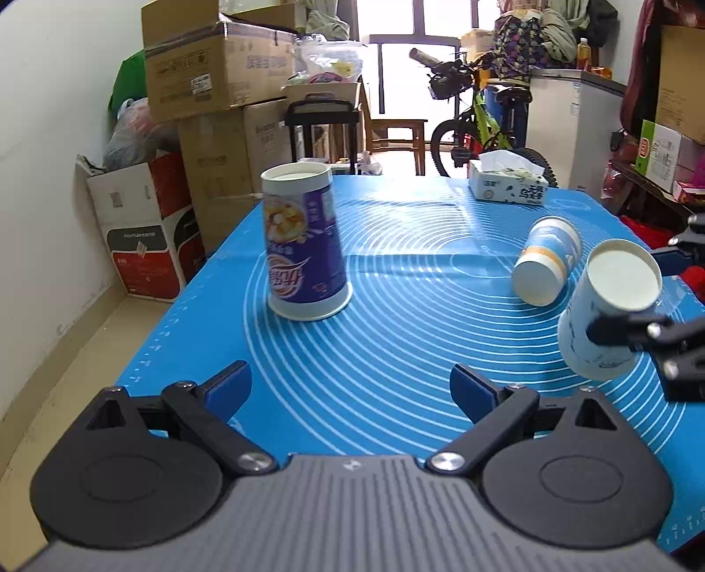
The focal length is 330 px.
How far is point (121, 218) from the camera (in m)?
0.894
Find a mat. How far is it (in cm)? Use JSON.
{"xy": [397, 352], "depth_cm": 25.4}
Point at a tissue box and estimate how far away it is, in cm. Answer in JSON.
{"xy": [507, 187], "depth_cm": 50.1}
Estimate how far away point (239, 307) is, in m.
0.308
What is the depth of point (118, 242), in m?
0.958
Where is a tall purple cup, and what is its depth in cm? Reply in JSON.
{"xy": [304, 247], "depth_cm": 25.7}
